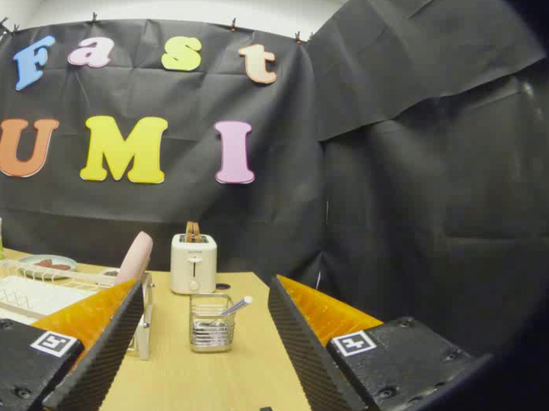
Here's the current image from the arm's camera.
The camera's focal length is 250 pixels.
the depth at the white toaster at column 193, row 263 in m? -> 0.618 m
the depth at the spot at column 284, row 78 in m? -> 1.080 m
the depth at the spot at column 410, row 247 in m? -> 0.712 m
